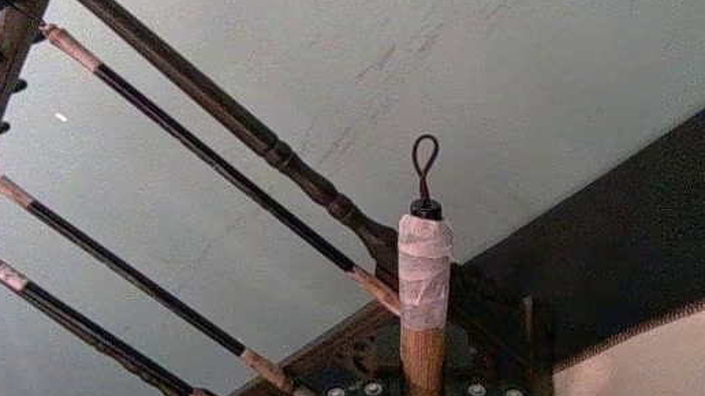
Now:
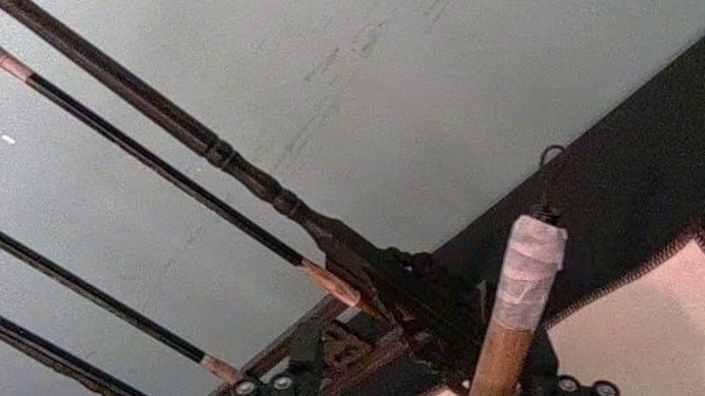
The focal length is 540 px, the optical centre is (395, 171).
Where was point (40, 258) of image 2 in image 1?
[91, 242]
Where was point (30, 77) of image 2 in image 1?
[98, 67]
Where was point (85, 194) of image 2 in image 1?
[130, 175]
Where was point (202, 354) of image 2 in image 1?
[243, 348]
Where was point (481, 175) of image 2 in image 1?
[529, 185]
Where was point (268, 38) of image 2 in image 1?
[324, 34]
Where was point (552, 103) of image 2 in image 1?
[610, 116]
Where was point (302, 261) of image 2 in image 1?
[352, 267]
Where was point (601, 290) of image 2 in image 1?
[657, 319]
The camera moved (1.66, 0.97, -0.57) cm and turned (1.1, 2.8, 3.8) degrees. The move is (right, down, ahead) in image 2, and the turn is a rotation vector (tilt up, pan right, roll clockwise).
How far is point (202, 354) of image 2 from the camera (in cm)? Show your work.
In image 1: (243, 348)
Lens distortion: small
With the camera's turn undone = (243, 348) rotated by (-1.1, -2.8, -3.8) degrees = (226, 373)
Parallax in x = 226 - 202 = 24 px
Pixels from centre = 226 - 395 = -169 px
Depth = (focal length * move right - pixels from centre * move ahead) / parallax = (540 * 1.66 - (-169) * (-0.57)) / 24 = (896.4 - 96.33) / 24 = 800.07 / 24 = 33.3 cm
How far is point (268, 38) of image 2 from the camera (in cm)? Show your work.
In image 1: (324, 34)
Lens distortion: small
With the camera's turn undone = (324, 34) rotated by (-1.1, -2.8, -3.8) degrees = (289, 50)
Parallax in x = 289 - 268 = 21 px
Pixels from centre = 289 - 395 = -106 px
Depth = (focal length * move right - pixels from centre * move ahead) / parallax = (540 * 1.66 - (-106) * (-0.57)) / 21 = (896.4 - 60.42) / 21 = 835.98 / 21 = 39.8 cm
